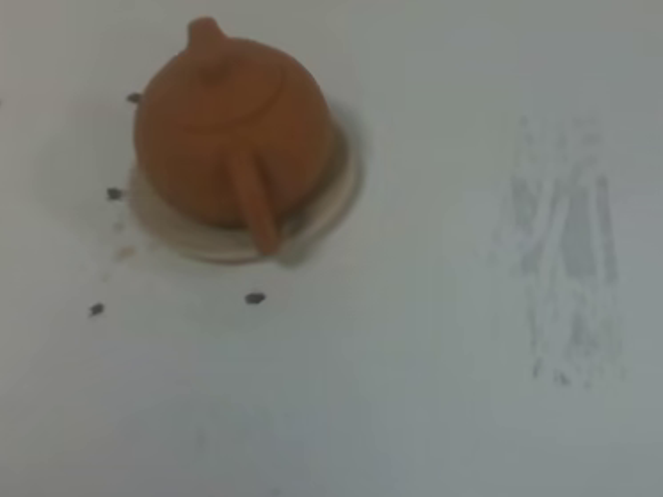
How far does the point at [130, 164] lie from the point of view of this shot (metres)?
0.551 metres
What is the Euclidean distance between the point at [292, 235] and the point at [130, 164] (metres)?
0.109 metres
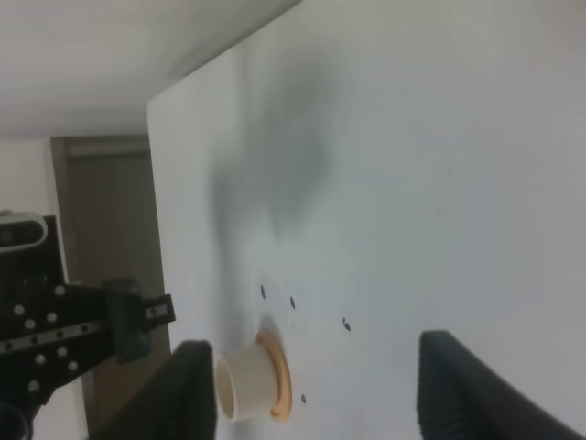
How far does the point at [165, 404] lie from the point of view of this shot (metres)?
0.089 metres
What is the Euclidean distance between the point at [134, 345] and the point at [165, 404] (metres)?
0.263 metres
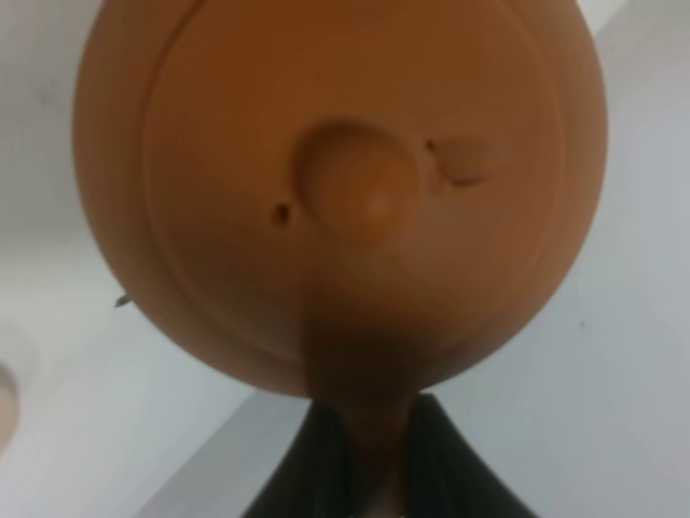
How far does the point at [575, 461] lie from the point of view of this shot (metres)?
0.401 metres
What is the Euclidean distance between the point at [673, 227] and the point at [154, 479] (metres)?
0.369 metres
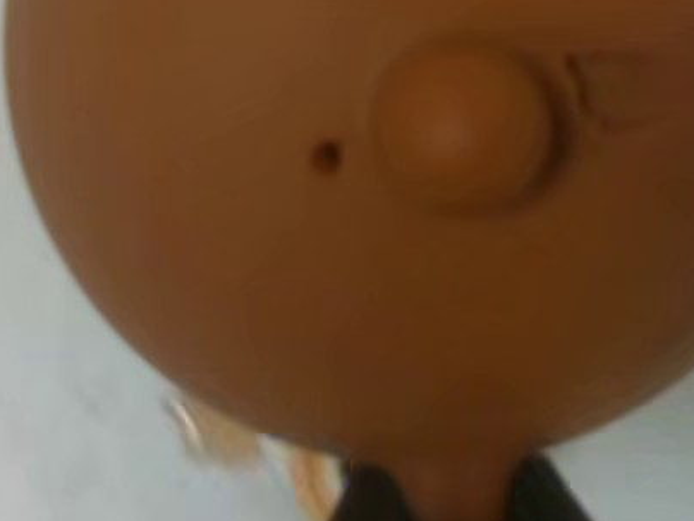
How far does the point at [28, 387] lie from the point of view of this shot (metres)?
0.297 metres
What is the Euclidean distance between the point at [591, 471] and the point at [387, 487] (metres)?
0.216 metres
